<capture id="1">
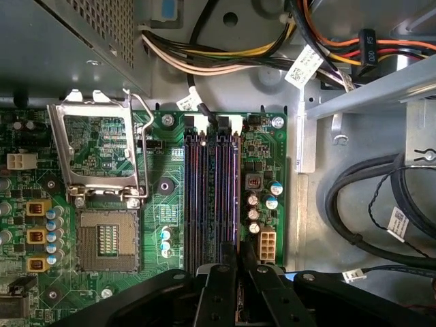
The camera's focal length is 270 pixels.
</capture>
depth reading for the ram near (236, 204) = 164 millimeters
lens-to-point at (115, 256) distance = 178 millimeters
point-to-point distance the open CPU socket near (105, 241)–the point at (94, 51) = 126 millimeters
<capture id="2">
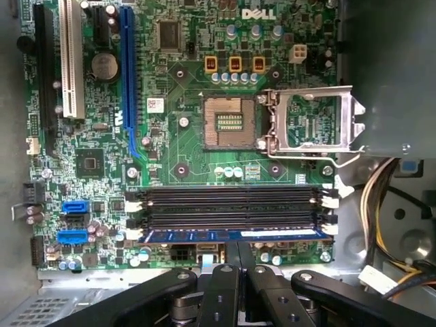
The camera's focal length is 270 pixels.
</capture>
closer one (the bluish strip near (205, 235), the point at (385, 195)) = the bluish strip near (205, 235)
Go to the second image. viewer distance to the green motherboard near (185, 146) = 212 millimeters
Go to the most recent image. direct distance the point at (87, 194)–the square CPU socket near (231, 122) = 127 millimeters
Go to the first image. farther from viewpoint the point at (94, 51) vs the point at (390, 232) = the point at (390, 232)
